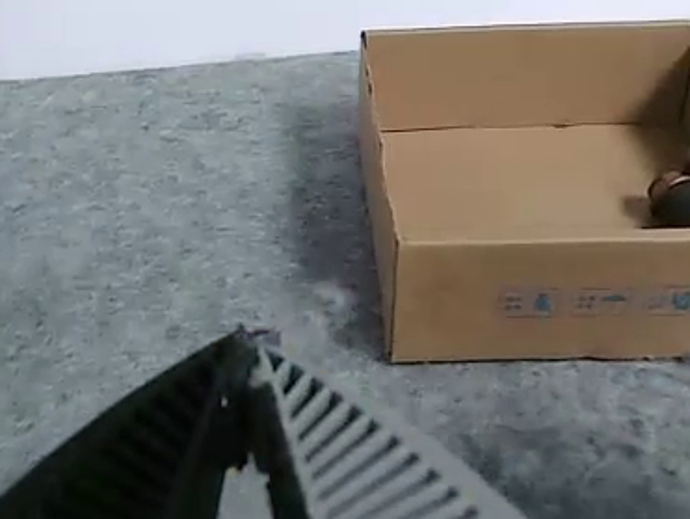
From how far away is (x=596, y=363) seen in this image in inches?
11.04

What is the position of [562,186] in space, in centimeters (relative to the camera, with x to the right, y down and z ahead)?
(9.1, -3.0, 35.5)

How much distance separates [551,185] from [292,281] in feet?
0.399

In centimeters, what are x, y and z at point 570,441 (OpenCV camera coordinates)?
(6.7, 5.4, 25.6)

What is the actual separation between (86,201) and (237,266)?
8.2 centimetres

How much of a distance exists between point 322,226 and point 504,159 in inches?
3.61

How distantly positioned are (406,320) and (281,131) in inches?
6.38

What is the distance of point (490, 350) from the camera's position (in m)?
0.275

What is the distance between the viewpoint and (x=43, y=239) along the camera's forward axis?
33.3 cm

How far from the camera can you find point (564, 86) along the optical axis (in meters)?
0.380

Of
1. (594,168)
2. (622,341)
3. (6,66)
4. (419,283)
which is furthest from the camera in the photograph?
(6,66)

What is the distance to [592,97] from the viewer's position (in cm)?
38.5

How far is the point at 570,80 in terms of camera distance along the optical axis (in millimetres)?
379

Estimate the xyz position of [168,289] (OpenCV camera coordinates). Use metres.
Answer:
(-0.066, 0.011, 0.309)

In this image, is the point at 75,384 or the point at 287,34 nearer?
the point at 75,384

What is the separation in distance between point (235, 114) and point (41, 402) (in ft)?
0.622

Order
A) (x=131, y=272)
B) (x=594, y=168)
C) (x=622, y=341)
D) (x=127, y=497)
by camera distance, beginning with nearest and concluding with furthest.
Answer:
(x=127, y=497) < (x=622, y=341) < (x=131, y=272) < (x=594, y=168)

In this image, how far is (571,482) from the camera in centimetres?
24.5

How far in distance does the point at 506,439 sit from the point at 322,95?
224 mm

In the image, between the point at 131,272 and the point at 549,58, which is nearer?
the point at 131,272

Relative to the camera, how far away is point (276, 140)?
0.389 meters

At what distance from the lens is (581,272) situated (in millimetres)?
254

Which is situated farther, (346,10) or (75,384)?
(346,10)
